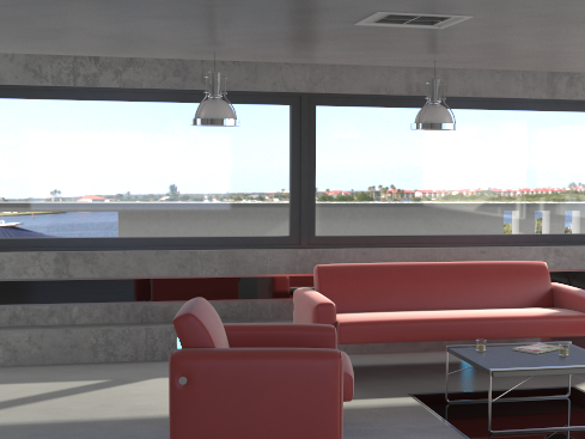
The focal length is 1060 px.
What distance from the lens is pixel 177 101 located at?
10017 millimetres

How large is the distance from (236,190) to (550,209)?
10.7 feet

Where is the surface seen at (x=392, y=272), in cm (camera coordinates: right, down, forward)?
(91, 48, 955)

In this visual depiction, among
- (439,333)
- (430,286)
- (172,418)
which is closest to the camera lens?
(172,418)

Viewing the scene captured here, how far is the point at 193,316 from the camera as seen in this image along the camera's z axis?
652cm

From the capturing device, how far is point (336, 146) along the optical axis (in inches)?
407

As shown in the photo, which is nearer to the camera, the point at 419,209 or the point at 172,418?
the point at 172,418

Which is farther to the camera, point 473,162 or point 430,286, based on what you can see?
point 473,162

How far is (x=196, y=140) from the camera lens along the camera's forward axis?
33.2 feet

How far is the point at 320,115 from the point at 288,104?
33cm

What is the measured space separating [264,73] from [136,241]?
1970 millimetres

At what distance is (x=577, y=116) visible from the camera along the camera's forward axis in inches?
424

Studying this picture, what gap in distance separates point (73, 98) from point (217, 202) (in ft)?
5.28

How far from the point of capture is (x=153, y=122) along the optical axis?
10.0m

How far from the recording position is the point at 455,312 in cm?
904

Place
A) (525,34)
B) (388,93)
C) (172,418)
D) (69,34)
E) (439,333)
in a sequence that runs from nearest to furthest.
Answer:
(172,418) → (525,34) → (69,34) → (439,333) → (388,93)

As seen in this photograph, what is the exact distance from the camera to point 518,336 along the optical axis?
883cm

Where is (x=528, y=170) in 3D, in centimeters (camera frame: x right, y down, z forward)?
(241, -50, 1071)

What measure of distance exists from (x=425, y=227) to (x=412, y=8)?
500cm

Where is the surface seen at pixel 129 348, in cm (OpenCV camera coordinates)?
(-146, 116, 965)

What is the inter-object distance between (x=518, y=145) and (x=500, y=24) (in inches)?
177

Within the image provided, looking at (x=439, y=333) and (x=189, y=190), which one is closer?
(x=439, y=333)

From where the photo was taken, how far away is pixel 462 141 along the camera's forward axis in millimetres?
10569
